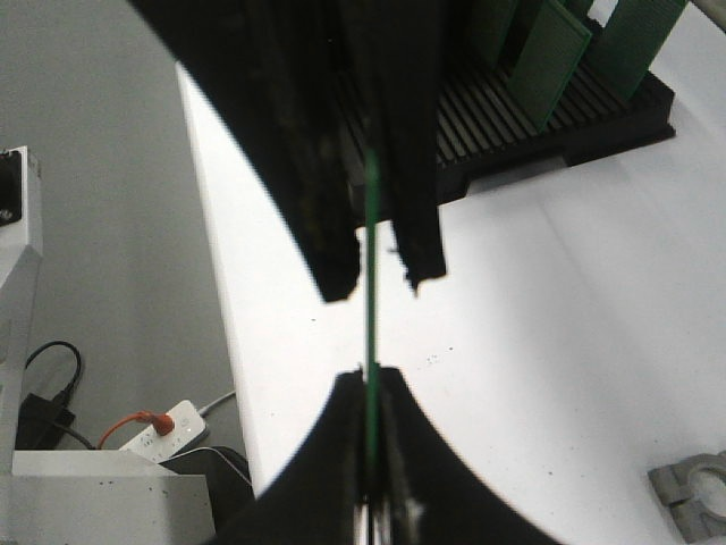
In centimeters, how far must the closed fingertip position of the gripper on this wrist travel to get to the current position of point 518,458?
24.4

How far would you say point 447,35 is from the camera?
497mm

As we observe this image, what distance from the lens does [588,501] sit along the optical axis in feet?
1.025

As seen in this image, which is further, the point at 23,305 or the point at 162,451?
the point at 162,451

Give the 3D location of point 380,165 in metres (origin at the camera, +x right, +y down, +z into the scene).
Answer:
(0.003, -0.015, 0.090)

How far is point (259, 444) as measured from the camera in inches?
13.48

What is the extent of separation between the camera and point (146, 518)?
72.3 centimetres

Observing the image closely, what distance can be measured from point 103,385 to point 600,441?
1117mm

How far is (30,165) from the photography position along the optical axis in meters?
0.495

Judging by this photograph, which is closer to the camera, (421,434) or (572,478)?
(421,434)

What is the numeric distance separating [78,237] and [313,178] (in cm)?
149.9

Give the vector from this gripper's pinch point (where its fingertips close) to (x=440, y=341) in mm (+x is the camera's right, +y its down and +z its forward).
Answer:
(51, 22, 254)

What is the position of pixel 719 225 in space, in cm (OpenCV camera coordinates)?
(25.6, -2.4, 40.1)

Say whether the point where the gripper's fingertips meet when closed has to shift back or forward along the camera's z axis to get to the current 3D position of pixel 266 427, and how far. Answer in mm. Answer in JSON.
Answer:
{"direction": "forward", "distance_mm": 231}

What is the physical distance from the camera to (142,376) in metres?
1.200

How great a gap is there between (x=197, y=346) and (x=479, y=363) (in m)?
0.971

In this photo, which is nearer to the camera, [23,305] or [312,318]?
[312,318]

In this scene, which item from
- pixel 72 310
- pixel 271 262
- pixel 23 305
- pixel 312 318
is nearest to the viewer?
pixel 312 318

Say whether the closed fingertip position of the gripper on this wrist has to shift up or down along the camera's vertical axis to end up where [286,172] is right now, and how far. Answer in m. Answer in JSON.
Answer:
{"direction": "up", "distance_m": 0.046}

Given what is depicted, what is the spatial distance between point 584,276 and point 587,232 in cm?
3.8

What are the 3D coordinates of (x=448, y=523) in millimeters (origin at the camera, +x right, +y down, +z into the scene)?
(10, 30, 64)

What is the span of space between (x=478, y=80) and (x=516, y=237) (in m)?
0.142

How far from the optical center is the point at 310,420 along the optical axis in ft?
1.143

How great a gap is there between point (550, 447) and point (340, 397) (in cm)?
27.1

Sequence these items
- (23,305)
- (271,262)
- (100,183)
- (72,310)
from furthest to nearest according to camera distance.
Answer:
(100,183) > (72,310) > (23,305) > (271,262)

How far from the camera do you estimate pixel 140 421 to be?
3.734 feet

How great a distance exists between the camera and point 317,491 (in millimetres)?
73
